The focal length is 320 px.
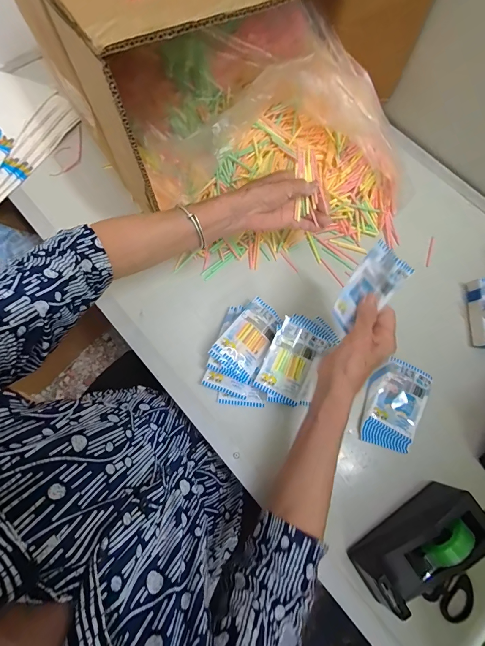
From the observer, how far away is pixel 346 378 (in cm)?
33.8

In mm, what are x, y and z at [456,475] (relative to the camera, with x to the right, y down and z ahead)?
(287, 205, 429)

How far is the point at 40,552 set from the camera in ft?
0.607

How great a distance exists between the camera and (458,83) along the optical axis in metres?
0.603

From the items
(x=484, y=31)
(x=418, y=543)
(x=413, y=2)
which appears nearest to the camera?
(x=418, y=543)

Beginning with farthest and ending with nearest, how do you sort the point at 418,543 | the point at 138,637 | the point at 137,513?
1. the point at 418,543
2. the point at 137,513
3. the point at 138,637

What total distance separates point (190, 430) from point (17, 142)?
1.850ft

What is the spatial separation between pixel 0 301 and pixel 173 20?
269 mm

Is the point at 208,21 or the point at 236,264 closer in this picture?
the point at 208,21

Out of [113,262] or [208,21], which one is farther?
[113,262]

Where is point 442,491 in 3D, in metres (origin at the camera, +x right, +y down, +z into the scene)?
(0.244, 0.205, 0.390)

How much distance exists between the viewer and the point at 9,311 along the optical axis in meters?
0.258

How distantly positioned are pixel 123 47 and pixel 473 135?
67.6 centimetres

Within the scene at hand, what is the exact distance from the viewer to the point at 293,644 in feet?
0.907

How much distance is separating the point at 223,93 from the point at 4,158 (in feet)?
1.243

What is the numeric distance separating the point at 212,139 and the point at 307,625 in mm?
1196

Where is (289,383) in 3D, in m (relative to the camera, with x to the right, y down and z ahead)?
(0.062, 0.080, 0.425)

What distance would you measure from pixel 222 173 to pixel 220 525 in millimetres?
518

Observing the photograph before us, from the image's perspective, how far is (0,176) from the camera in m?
0.529

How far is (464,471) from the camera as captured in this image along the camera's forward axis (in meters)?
0.431

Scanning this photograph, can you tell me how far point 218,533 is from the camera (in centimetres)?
44.6

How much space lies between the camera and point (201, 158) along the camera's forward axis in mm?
496

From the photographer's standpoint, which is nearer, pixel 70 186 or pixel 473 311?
pixel 473 311
